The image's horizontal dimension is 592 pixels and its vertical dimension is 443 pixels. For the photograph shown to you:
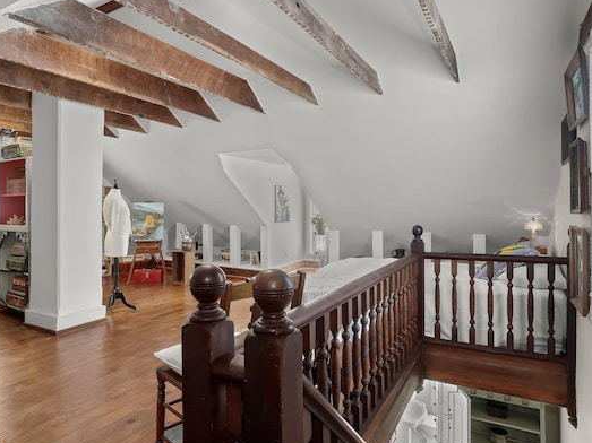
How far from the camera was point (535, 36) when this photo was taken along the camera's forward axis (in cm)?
279

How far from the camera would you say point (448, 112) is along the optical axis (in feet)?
12.0

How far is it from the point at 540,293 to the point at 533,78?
160 centimetres

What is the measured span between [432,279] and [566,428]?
166cm

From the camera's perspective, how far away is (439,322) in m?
3.23

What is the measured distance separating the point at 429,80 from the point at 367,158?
4.17 feet

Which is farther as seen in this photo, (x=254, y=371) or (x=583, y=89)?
(x=583, y=89)

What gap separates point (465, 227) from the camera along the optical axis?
16.8ft

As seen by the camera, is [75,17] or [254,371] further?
[75,17]

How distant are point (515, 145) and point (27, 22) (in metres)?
3.86

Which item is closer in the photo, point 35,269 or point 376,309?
point 376,309

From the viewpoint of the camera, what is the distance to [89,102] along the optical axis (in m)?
3.99

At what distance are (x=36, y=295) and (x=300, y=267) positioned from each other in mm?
4778

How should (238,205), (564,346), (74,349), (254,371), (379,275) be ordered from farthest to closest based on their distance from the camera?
(238,205)
(74,349)
(564,346)
(379,275)
(254,371)

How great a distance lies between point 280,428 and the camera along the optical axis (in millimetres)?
832

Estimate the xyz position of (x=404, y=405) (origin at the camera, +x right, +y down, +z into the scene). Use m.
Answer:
(0.69, 1.18, 2.70)

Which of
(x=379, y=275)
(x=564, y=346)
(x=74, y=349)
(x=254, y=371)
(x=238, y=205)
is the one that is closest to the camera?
(x=254, y=371)

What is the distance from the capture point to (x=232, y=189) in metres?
6.34

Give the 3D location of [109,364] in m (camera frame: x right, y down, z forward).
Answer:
(-1.48, 1.13, 3.20)

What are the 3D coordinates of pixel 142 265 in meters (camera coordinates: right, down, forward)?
(-2.81, 0.79, 7.34)

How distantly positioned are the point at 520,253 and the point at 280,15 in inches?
117

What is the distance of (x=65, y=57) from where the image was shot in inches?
123

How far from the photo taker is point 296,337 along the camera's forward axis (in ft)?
2.80
